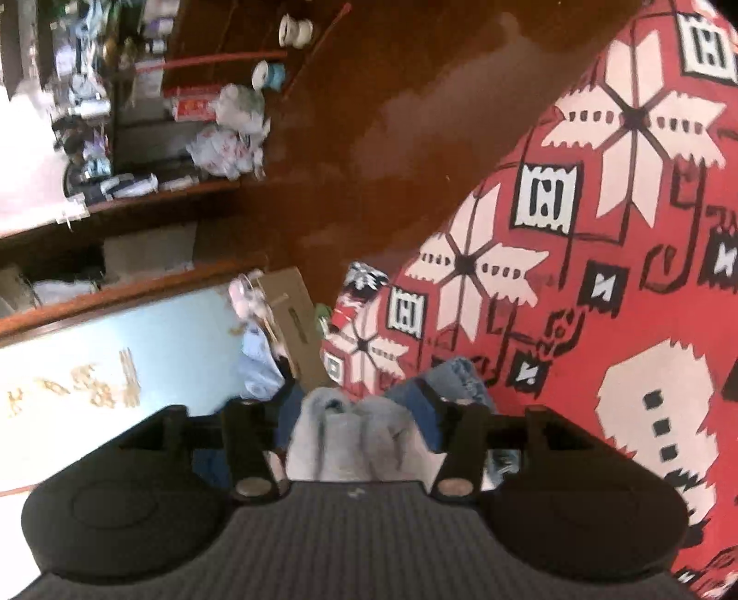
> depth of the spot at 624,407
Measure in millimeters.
around 133 millimeters
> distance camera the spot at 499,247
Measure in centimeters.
around 18.6 centimeters
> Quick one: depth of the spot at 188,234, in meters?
around 2.731 meters
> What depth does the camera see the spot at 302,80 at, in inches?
around 45.0 inches
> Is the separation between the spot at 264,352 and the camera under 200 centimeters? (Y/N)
Y
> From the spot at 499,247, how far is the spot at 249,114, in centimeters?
around 153.1 centimeters
